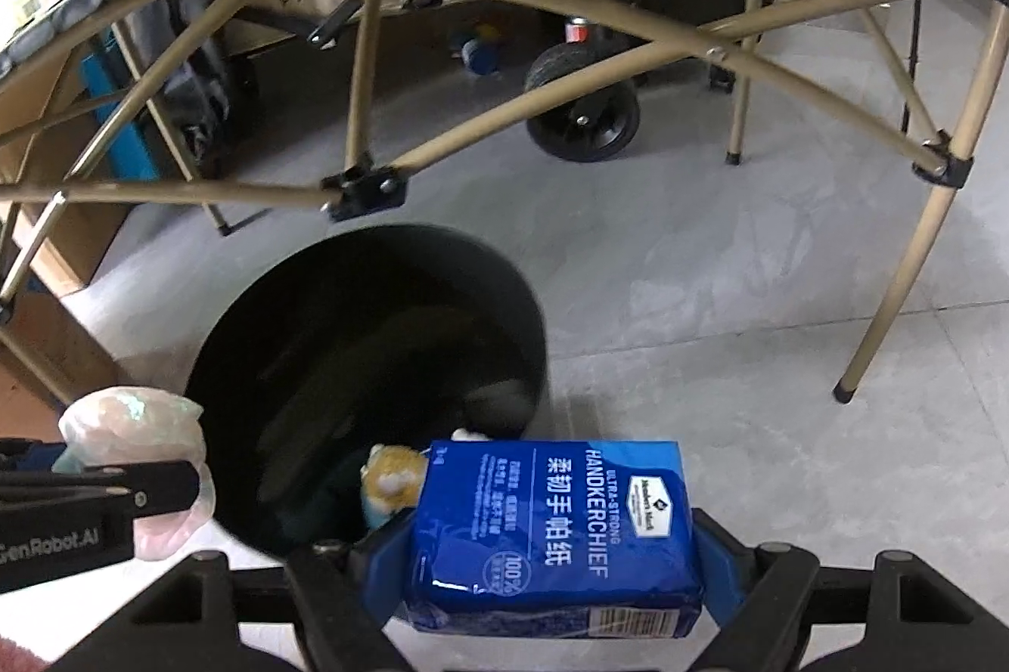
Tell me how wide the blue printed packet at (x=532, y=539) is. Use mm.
64 millimeters
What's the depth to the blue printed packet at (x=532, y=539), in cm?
12.4 centimeters
